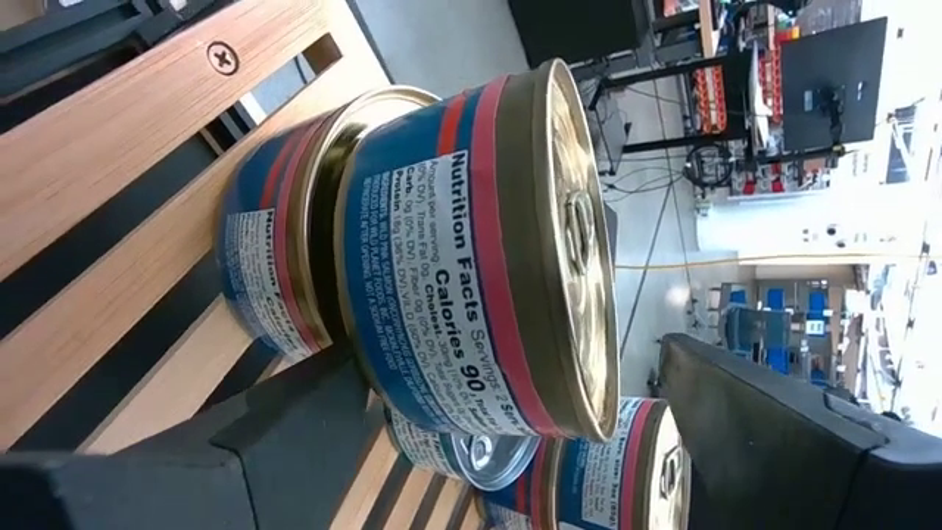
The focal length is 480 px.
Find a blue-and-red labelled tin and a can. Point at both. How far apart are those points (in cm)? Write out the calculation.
Blue-and-red labelled tin: at (615, 486), depth ≈ 20.0 cm
Can: at (473, 242), depth ≈ 7.9 cm
Difference across the image ≈ 11.3 cm
Depth difference = 20.0 − 7.9 = 12.1 cm
Straight-line distance = √(difference across the image² + depth difference²) = √(11.3² + 12.1²) = 16.6 cm
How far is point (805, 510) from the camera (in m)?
0.066
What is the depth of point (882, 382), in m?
4.767
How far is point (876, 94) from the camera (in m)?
2.319
